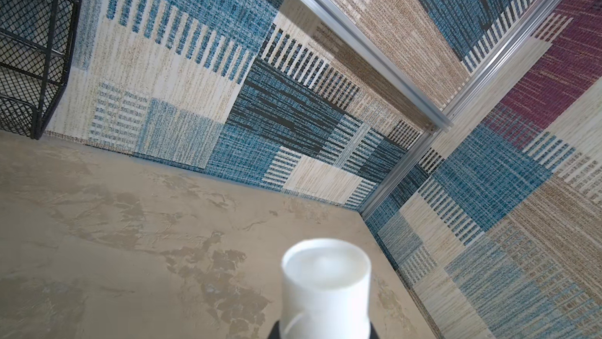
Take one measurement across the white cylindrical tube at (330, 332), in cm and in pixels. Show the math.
Physical size ≈ 2.4 cm
Opposite edges: (279, 331), (369, 333)
Size in the image = √((369 − 279)² + (333 − 331)²) = 90 px
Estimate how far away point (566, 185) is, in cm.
55.8
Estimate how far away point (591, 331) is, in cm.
49.8
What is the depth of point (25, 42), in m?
0.33
